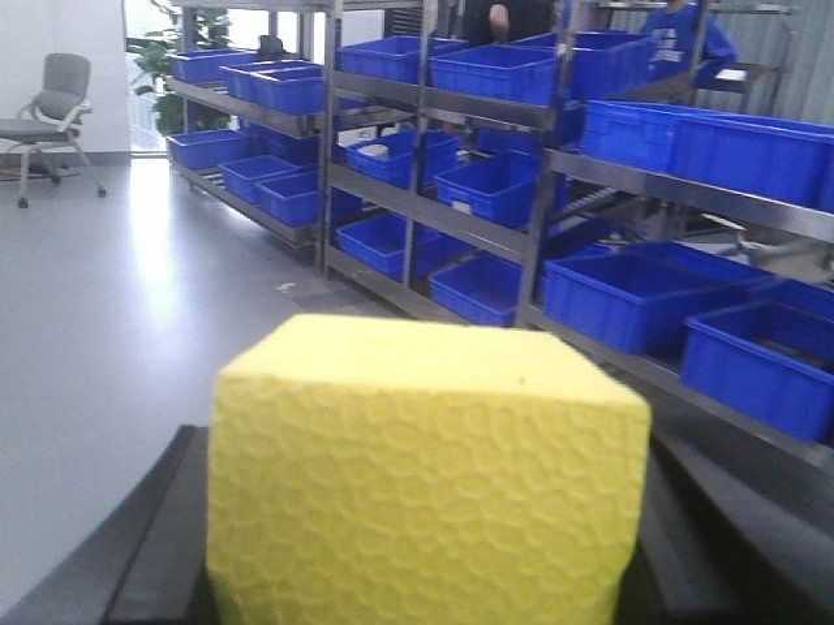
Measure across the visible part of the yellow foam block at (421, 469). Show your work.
Actual size ≈ 5.3 cm
Edges: (209, 469), (644, 469)
Size in pixels = 644 − 209 = 435 px
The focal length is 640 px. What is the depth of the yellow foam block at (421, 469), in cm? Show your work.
Depth = focal length × actual size ÷ size in pixels = 640 × 5.3 ÷ 435 = 7.8 cm
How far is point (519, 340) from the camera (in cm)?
10.0
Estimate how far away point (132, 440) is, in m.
1.89
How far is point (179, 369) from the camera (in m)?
2.31
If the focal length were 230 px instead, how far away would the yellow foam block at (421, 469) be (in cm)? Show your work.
Depth = focal length × actual size ÷ size in pixels = 230 × 5.3 ÷ 435 = 2.8 cm
